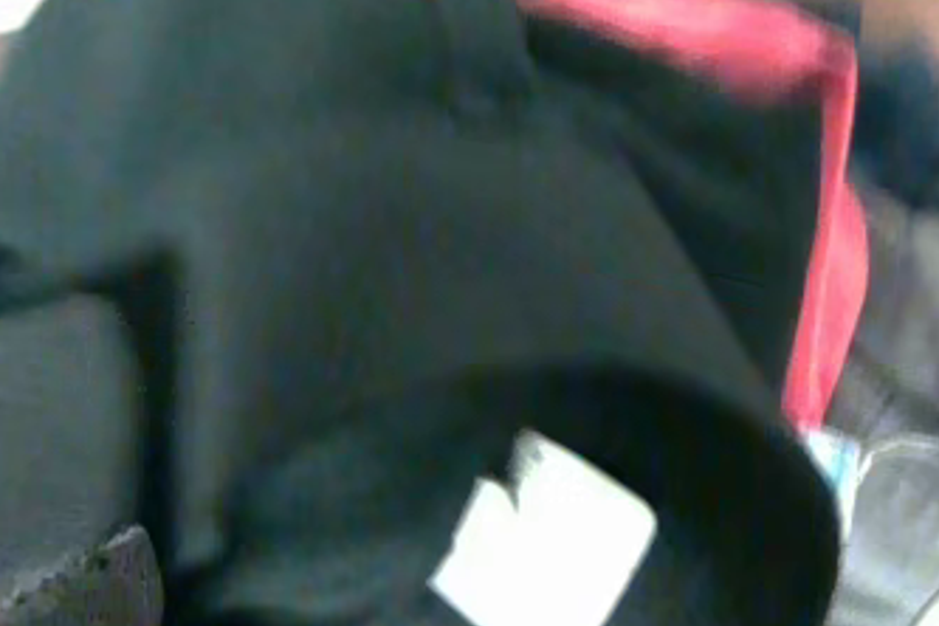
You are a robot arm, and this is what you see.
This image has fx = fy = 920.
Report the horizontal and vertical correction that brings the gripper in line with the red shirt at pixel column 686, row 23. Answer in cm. That's 2.5cm right and 1.8cm up.
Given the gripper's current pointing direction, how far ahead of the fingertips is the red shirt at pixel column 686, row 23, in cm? 16.6cm more.
